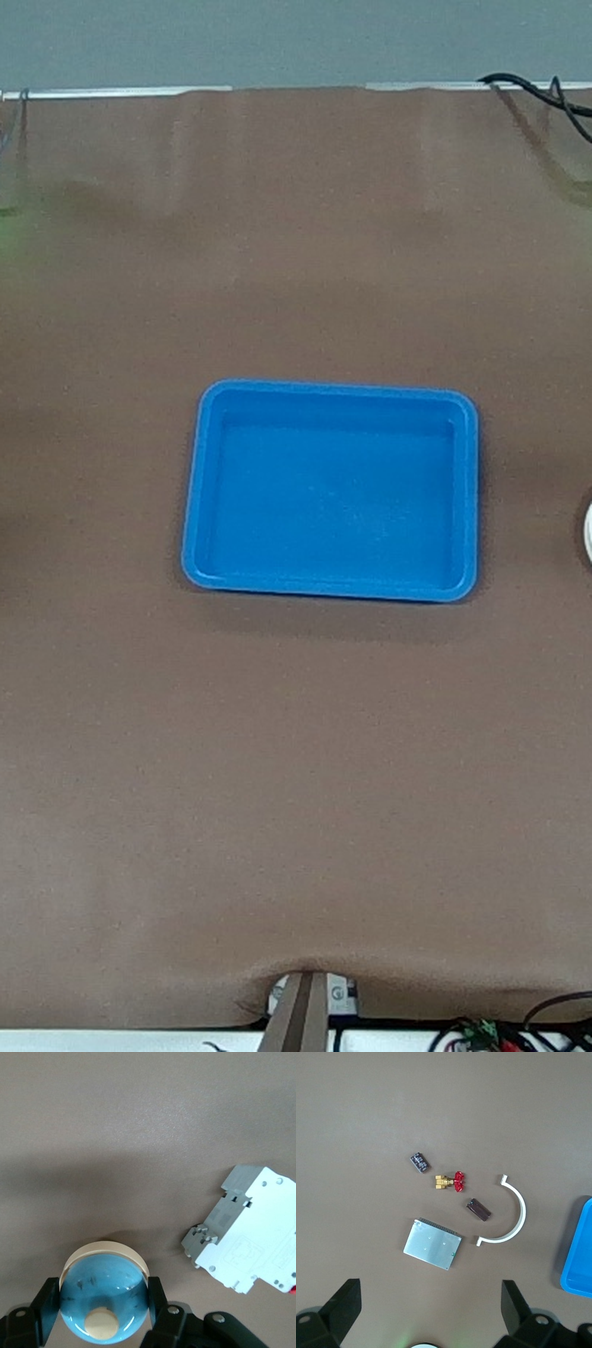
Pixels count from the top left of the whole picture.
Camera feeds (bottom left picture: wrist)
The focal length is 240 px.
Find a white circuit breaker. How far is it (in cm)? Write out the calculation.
Position in the image: (256, 1231)
Edges: (225, 1286), (293, 1182)
Size in the image = √((293 − 225)² + (1286 − 1182)²) = 124 px
Physical size ≈ 7.7 cm
Depth = focal length × physical size / size in the image = 240 × 7.7 / 124 = 14.9 cm
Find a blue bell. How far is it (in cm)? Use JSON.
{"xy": [103, 1295], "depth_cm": 13.0}
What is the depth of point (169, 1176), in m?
0.174
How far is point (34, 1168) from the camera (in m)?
0.172
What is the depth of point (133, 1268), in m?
0.142
